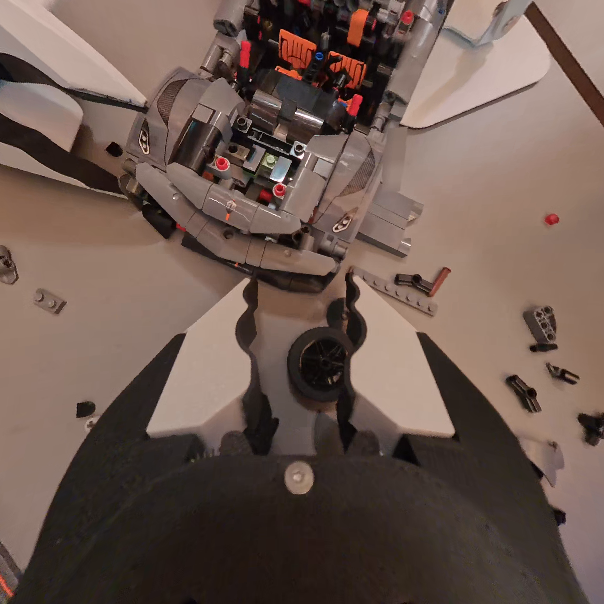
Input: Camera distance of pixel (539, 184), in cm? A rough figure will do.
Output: 20 cm
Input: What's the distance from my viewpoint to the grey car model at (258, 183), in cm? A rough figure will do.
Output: 13 cm
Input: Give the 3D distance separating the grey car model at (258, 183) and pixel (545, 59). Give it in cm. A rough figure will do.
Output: 28 cm
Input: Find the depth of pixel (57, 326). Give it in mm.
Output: 148 mm
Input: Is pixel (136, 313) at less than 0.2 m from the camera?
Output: yep
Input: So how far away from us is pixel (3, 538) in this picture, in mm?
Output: 128 mm
